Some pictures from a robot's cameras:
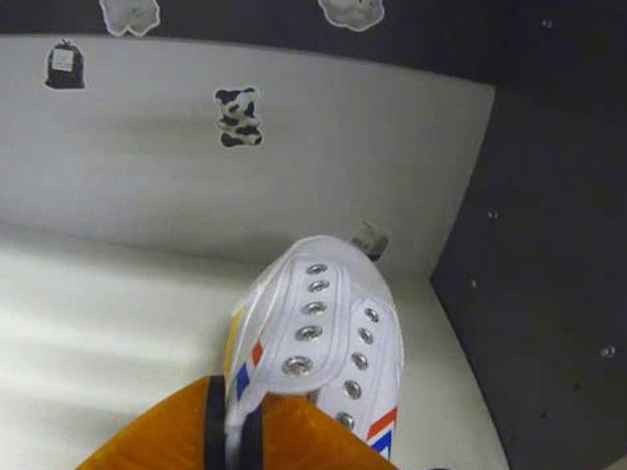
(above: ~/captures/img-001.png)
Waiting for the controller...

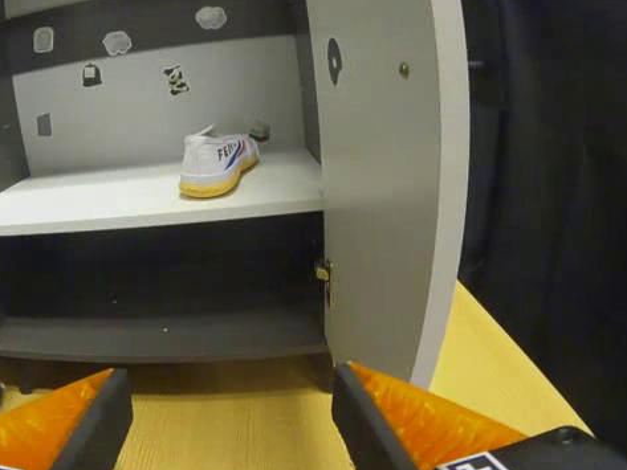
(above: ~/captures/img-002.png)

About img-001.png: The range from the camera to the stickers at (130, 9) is 23.7 centimeters.
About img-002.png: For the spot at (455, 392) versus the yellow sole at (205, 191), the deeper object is the spot at (455, 392).
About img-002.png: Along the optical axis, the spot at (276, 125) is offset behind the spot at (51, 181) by 10.6 centimeters.
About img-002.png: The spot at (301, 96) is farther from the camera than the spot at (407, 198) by 43.5 centimeters.
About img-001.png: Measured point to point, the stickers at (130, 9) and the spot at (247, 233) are 22.5 centimeters apart.
